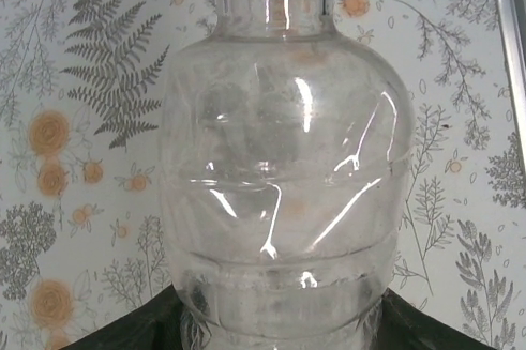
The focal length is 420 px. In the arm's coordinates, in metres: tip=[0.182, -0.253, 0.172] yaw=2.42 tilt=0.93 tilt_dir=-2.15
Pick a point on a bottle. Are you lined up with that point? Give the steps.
Bottle: pixel (253, 273)
Going straight down, the gripper lands at: (282, 283)
Error right in the picture ≈ 0.007 m (measured parallel to the ground, though from here the point appears left of the landing spot)
Error up in the picture ≈ 0.007 m
Picture right, in the arm's axes = (cos(yaw), sin(yaw)) = (cos(2.42), sin(2.42)) = (-0.751, 0.661)
Picture up, in the arm's axes = (-sin(yaw), cos(yaw)) = (-0.661, -0.751)
Move = error right × picture right + error up × picture up = 0.007 × (-0.751, 0.661) + 0.007 × (-0.661, -0.751) = (-0.010, -0.001) m
Goal = tip + move = (0.182, -0.253) + (-0.010, -0.001) = (0.172, -0.254) m
Distance to move = √((-0.010)² + (-0.001)²) = 0.010 m
Lined up (within 0.02 m)? 0.010 < 0.02, so yes
